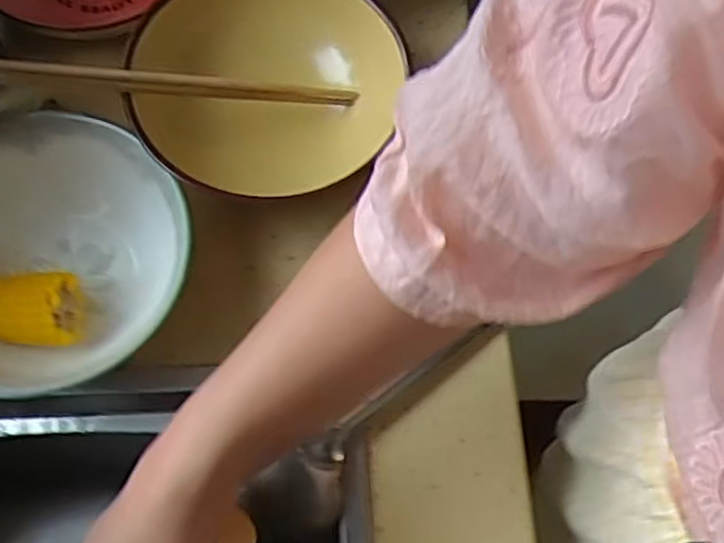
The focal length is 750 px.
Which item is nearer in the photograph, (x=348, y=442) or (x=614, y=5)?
(x=614, y=5)

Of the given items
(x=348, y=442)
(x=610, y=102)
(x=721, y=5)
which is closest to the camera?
(x=721, y=5)

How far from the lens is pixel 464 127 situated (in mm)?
267

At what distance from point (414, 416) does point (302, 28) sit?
0.875 ft

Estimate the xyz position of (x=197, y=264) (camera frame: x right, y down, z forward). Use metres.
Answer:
(-0.105, -0.004, 0.475)

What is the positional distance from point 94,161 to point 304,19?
166 millimetres

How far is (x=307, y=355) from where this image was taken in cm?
32.0

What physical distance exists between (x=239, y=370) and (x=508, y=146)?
5.83 inches

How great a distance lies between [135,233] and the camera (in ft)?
1.517

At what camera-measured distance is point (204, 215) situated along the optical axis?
1.558 feet

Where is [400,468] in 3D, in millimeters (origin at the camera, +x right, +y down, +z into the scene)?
(24, 120, 459)

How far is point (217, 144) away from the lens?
0.510m

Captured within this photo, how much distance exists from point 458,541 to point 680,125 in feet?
1.004

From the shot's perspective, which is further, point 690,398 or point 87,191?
point 87,191

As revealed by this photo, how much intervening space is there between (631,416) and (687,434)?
0.102 metres

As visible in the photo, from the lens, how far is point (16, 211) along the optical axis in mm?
469

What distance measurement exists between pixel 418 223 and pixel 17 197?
296mm

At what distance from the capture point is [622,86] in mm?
224

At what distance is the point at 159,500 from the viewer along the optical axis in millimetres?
325

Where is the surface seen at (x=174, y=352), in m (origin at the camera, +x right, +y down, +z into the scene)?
(-0.118, 0.051, 0.468)

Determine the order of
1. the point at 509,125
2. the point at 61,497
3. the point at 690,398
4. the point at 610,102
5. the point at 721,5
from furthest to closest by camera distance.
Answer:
the point at 61,497 > the point at 690,398 > the point at 509,125 > the point at 610,102 > the point at 721,5

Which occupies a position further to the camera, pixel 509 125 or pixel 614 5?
pixel 509 125

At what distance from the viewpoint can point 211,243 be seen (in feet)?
1.569
